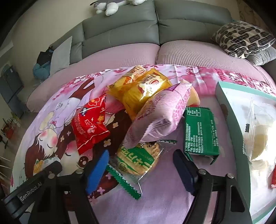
Looking at this photo, is the pink bag located at (159, 119) or the dark green packet located at (200, 131) farther from where the picture was taken? The dark green packet
the depth at the red packet located at (89, 120)? [mm] 131mm
How far into the scene is the teal-rimmed tray located at (222, 101), counting from the camera? [mm] 132mm
The surface at (220, 169) further away than the surface at (77, 128)? No
Of the surface at (88, 122) and the surface at (207, 73), which sits deeper in the scene? The surface at (207, 73)
Length of the straight line joining the teal-rimmed tray located at (222, 101) and the dark green packet located at (200, 131)? [mm] 85mm
